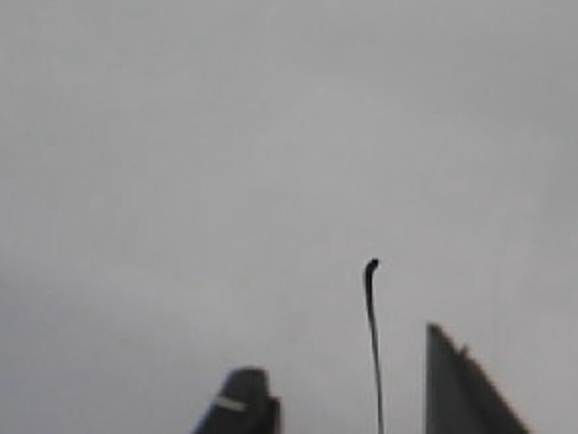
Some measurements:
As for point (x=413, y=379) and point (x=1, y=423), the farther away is point (x=1, y=423).
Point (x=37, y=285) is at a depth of 48.6 centimeters.
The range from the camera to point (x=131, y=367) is 47.4 centimeters.
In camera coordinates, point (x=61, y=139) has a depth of 43.8 centimeters.
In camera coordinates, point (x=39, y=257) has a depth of 47.7 centimeters.
